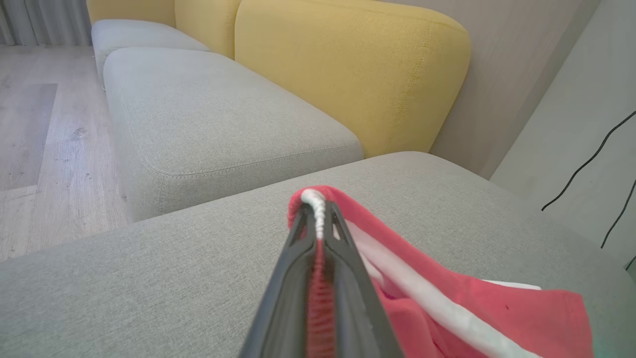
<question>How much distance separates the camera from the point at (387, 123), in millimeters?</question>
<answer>696 millimeters.</answer>
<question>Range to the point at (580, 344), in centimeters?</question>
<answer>19.2 centimeters.</answer>
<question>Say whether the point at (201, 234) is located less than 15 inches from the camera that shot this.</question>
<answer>Yes.</answer>
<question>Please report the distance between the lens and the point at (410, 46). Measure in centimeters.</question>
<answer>60.1 centimeters.</answer>
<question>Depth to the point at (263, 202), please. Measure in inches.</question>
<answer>13.2 inches.</answer>
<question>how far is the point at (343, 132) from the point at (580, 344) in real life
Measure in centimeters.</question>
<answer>59.4 centimeters.</answer>
